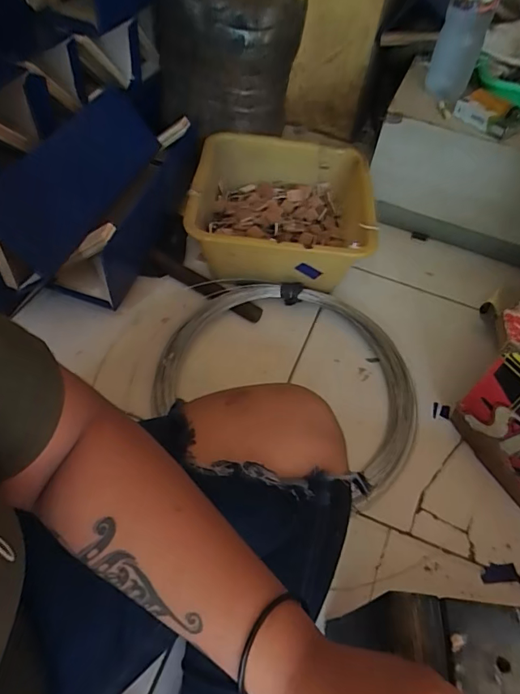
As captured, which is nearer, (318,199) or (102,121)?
(102,121)

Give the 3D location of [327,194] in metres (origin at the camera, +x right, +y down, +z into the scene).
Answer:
(0.116, -0.261, 0.769)

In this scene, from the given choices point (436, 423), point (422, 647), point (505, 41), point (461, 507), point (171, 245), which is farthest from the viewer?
point (505, 41)

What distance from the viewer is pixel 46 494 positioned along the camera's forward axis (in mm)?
255

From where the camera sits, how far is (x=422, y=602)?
288mm

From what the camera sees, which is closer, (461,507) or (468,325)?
(461,507)

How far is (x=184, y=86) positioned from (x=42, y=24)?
216 mm

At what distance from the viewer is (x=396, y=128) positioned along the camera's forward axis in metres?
0.690

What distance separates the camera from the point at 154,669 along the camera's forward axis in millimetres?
418

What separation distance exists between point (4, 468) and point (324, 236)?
616 mm

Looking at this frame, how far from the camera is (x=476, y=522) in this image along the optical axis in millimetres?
530

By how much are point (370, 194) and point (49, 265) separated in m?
0.530

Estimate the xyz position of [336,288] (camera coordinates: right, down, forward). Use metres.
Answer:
(0.125, -0.095, 0.729)

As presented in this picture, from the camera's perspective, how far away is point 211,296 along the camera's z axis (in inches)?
26.79

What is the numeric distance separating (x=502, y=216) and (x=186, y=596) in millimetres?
765

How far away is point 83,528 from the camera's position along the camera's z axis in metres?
0.254

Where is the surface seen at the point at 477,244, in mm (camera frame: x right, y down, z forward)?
(390, -184, 803)

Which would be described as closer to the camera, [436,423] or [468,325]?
[436,423]

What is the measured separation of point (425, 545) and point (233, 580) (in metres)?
0.338

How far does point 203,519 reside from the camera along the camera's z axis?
0.895 ft

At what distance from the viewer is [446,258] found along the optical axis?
80.5 centimetres

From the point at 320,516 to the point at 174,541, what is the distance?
0.525ft

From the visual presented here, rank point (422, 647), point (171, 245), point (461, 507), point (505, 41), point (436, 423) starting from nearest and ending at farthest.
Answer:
point (422, 647), point (461, 507), point (436, 423), point (171, 245), point (505, 41)
